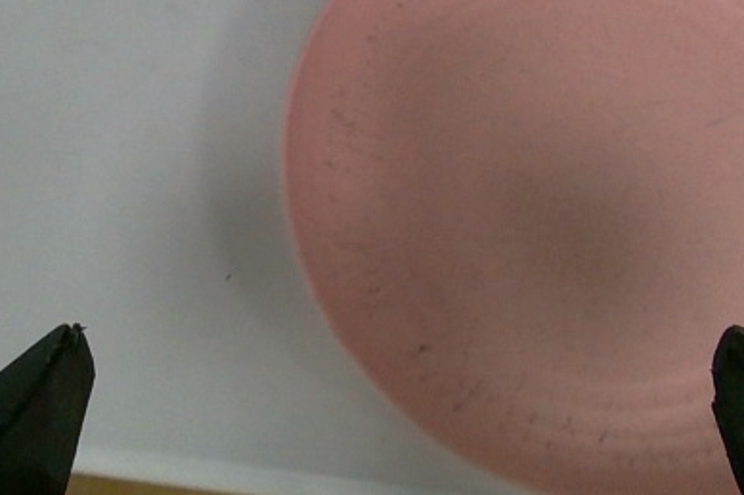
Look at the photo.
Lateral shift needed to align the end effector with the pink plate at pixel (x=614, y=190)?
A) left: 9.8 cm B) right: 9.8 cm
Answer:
B
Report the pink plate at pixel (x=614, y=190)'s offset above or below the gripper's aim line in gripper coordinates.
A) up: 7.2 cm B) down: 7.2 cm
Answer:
B
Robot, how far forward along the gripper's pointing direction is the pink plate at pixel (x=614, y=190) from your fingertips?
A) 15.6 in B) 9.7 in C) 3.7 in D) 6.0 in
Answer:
D
